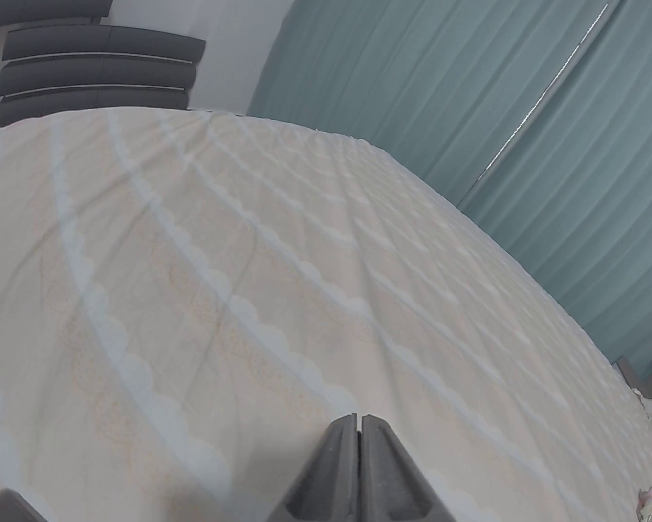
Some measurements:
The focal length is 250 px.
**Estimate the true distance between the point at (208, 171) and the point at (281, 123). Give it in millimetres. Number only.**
342

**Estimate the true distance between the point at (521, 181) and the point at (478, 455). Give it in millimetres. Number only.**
1254

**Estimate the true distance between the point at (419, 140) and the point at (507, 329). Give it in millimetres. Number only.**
1167

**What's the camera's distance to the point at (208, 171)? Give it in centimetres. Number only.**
28.0

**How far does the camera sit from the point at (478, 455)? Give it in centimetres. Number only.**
13.5

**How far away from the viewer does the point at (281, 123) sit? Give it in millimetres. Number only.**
551

